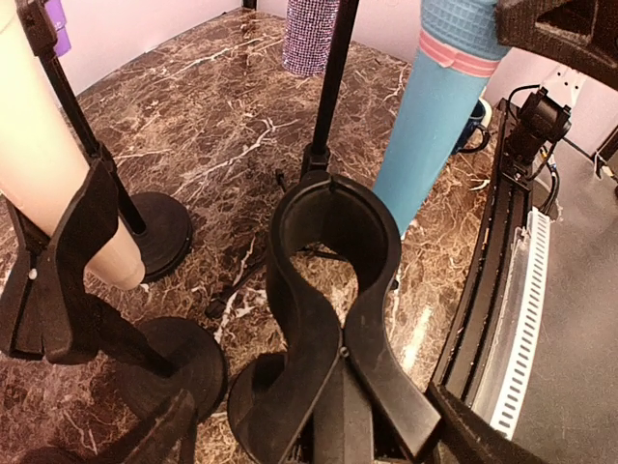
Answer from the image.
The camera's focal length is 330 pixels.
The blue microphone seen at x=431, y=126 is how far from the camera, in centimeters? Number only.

13.5

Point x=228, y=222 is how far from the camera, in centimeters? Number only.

37.5

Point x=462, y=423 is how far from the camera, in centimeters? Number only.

6.6

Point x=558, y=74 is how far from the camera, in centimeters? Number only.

36.7

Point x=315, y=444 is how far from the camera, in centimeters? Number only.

6.5

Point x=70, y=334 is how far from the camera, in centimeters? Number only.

8.5

